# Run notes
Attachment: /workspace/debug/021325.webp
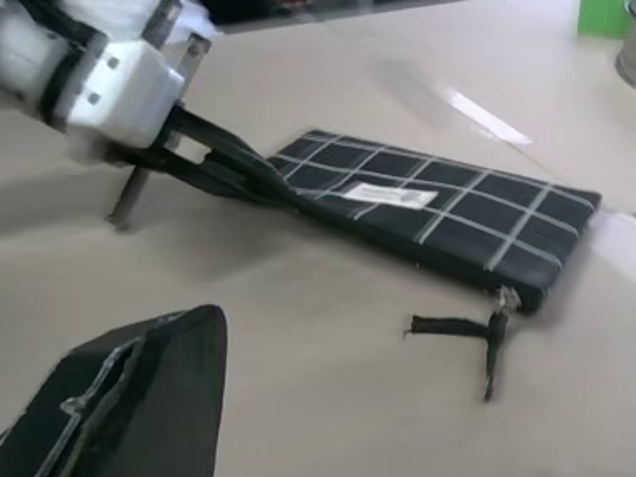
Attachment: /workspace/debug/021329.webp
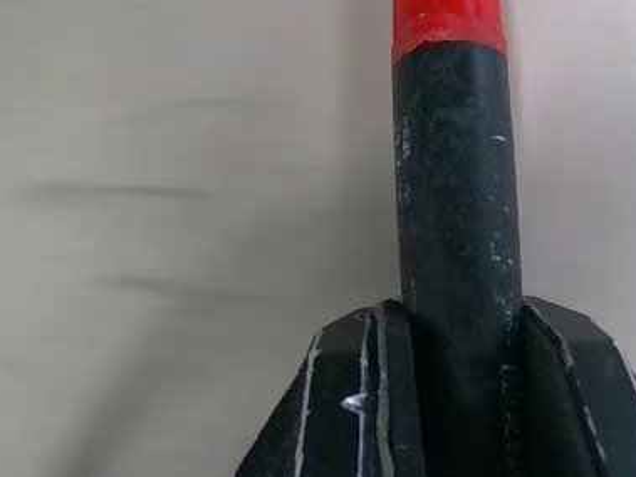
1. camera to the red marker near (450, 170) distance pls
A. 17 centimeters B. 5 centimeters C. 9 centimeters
C
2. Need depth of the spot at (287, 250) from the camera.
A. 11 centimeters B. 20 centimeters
A
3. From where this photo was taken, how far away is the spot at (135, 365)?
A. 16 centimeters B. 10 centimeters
B
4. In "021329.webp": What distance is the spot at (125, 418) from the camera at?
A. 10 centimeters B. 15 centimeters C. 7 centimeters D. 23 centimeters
A
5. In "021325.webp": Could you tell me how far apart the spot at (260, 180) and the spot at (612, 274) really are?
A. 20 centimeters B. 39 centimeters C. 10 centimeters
A
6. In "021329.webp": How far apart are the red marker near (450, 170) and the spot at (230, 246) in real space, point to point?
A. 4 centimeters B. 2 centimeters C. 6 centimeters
A
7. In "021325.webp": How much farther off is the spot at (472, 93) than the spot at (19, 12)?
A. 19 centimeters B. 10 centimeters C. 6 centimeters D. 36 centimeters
A
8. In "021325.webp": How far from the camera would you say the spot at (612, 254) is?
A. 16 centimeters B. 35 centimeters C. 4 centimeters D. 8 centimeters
B
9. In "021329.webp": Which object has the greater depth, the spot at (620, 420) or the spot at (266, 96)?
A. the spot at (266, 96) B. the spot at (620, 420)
A
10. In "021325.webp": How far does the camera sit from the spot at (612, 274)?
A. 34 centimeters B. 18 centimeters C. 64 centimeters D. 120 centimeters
A
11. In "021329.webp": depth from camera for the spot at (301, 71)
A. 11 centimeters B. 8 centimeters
A
